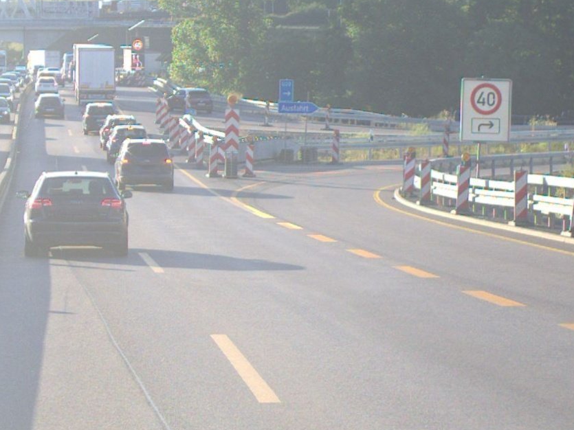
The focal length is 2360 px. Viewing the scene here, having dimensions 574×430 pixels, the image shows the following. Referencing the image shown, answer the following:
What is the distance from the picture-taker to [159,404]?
52.5 feet

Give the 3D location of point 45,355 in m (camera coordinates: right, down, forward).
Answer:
(-2.07, 1.20, 20.13)

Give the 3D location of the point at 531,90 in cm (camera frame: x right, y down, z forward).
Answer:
(615, -313, 5998)

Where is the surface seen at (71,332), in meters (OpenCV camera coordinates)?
(-2.10, 1.14, 22.84)

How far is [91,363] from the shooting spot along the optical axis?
63.3 ft

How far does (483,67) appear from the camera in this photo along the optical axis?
59977mm

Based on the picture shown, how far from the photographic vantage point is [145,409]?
15671 millimetres

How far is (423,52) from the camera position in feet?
197

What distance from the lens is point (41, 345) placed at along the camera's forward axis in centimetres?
2115

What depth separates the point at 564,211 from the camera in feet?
171

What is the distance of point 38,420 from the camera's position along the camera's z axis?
1498 centimetres

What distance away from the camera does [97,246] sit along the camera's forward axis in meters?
38.0
